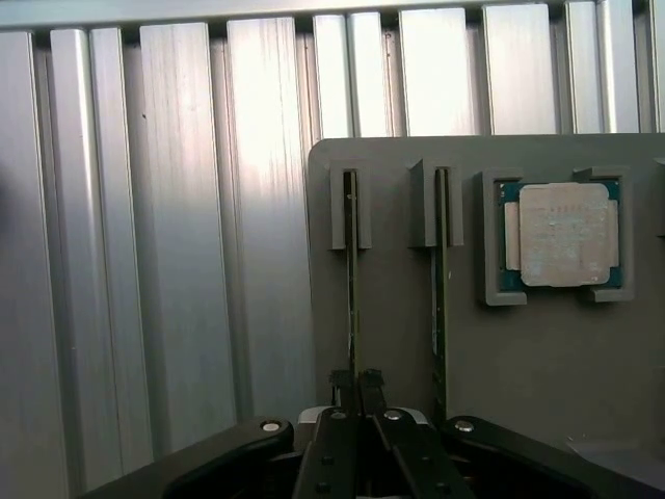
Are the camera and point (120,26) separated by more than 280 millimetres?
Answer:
No
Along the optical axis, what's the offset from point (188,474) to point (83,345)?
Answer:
106 millimetres, approximately.
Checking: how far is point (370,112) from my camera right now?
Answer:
Close to 189 millimetres.
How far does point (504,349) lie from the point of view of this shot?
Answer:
Close to 182 millimetres.
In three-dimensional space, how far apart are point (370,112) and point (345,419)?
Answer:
Estimated: 137 millimetres.
